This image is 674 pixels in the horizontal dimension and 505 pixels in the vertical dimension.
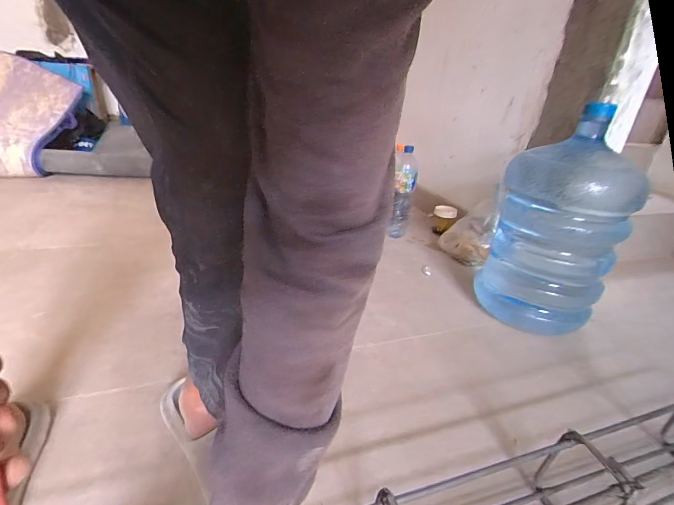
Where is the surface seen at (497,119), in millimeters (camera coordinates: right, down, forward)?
(512, -425, 1124)

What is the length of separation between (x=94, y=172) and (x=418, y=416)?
163.9 centimetres

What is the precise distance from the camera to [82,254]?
1043 millimetres

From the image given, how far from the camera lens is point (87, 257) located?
3.416 ft

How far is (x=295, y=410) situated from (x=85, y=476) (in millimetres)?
432

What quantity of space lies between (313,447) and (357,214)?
0.151m

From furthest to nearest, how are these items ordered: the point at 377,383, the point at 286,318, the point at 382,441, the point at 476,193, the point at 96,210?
the point at 96,210 > the point at 476,193 > the point at 377,383 > the point at 382,441 > the point at 286,318

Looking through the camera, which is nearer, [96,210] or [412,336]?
[412,336]

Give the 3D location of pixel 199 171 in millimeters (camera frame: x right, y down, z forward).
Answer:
(-96, -57, 246)

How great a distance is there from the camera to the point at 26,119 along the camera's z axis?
1.553 meters

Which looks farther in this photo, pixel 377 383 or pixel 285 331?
pixel 377 383

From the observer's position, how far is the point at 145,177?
1.540 metres

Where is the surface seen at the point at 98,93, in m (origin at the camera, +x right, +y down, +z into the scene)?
(-1.479, -0.986, 2.180)

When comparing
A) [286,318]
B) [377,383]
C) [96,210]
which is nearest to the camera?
[286,318]

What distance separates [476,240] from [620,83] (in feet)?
1.697

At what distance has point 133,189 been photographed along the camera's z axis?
147.9 cm

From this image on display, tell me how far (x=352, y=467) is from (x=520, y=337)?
0.491 meters

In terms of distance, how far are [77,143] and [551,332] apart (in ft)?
7.561

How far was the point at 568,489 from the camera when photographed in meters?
0.458

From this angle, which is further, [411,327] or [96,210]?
[96,210]

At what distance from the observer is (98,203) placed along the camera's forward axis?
1416 mm

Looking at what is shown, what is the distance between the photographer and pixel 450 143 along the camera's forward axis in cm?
132.0

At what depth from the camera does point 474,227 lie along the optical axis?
45.84 inches
